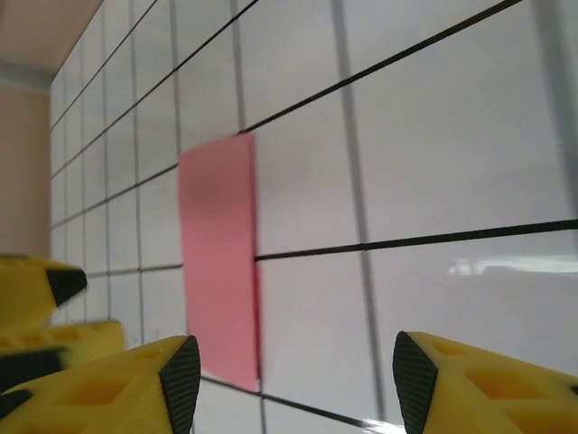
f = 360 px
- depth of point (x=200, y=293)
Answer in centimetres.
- 32.0 centimetres.
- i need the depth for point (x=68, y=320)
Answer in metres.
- It's 0.601 metres away.
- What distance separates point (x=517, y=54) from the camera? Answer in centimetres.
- Roughly 15.3 centimetres from the viewpoint.
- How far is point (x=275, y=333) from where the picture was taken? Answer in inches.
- 9.9 inches.
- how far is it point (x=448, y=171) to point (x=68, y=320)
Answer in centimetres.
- They're about 65.3 centimetres apart.
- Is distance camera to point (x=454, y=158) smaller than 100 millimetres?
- no
